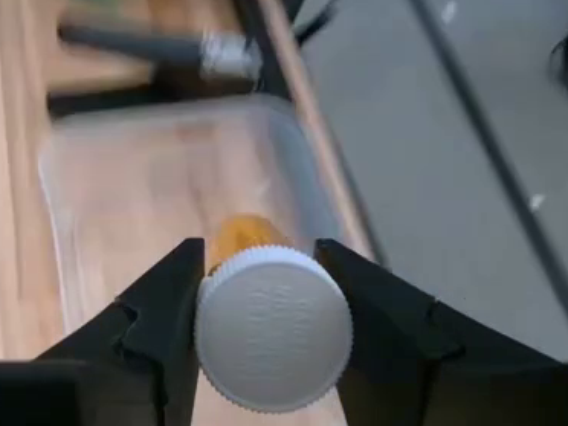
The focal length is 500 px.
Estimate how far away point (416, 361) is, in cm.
6.4
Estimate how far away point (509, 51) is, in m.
1.677
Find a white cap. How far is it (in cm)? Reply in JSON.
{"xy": [274, 327], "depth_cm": 8.2}
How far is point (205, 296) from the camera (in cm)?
8.3
